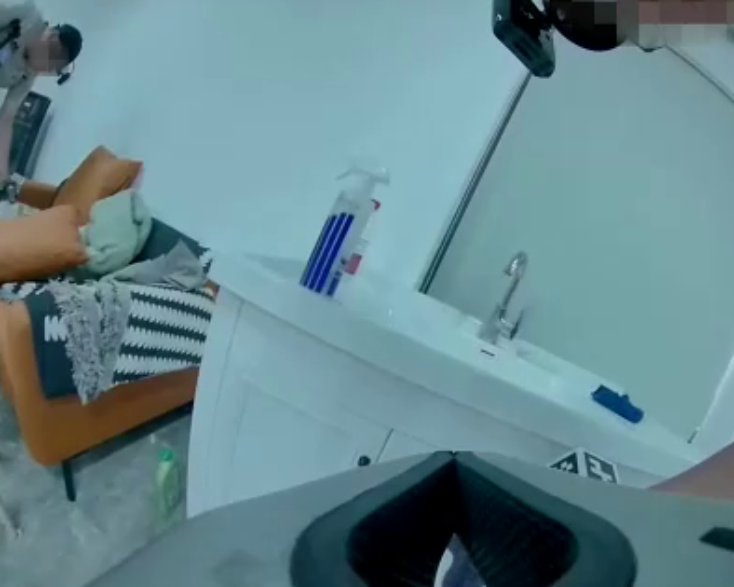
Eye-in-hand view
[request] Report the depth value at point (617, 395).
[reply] Looks like 530 mm.
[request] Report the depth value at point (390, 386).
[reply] Looks like 404 mm.
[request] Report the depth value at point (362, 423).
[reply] Looks like 422 mm.
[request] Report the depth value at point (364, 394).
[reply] Looks like 416 mm.
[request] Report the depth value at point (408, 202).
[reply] Looks like 864 mm.
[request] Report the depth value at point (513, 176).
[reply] Looks like 938 mm.
